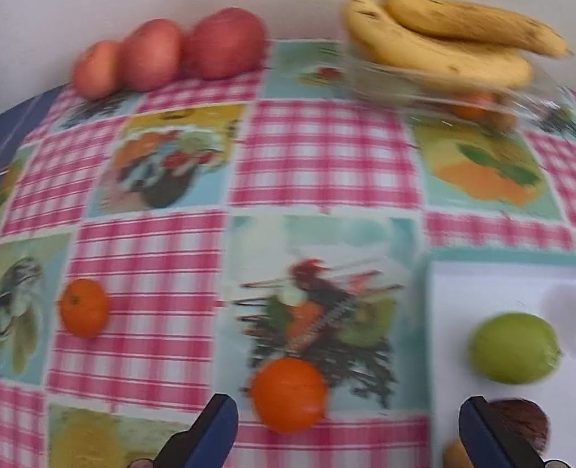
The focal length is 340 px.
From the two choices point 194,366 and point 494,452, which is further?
point 194,366

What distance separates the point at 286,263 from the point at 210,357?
6.8 cm

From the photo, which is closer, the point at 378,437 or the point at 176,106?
the point at 378,437

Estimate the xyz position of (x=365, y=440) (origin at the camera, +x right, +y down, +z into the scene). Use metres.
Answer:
(0.036, 0.102, 0.143)

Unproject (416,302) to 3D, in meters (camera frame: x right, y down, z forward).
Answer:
(0.072, 0.037, 0.179)

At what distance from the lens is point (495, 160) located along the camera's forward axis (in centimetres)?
22.9

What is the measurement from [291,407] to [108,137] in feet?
0.918

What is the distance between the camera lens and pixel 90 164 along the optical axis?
26.2cm

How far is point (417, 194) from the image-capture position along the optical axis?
0.211 metres

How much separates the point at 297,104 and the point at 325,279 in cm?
16.3

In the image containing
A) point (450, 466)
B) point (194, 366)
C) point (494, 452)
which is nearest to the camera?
point (494, 452)

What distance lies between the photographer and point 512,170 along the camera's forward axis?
8.80 inches

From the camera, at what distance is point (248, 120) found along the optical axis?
0.265 m

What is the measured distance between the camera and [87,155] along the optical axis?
0.885ft

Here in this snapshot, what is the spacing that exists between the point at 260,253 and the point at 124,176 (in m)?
0.136

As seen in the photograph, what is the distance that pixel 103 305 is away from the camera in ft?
0.585

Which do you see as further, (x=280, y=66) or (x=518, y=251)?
(x=280, y=66)

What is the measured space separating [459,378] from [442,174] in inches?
5.50

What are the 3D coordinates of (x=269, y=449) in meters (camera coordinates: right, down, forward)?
(-0.013, 0.106, 0.146)

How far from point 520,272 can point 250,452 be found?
0.188 m

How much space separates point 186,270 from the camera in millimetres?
201

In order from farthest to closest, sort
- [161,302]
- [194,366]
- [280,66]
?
[280,66], [161,302], [194,366]

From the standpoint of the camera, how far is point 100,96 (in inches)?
12.70
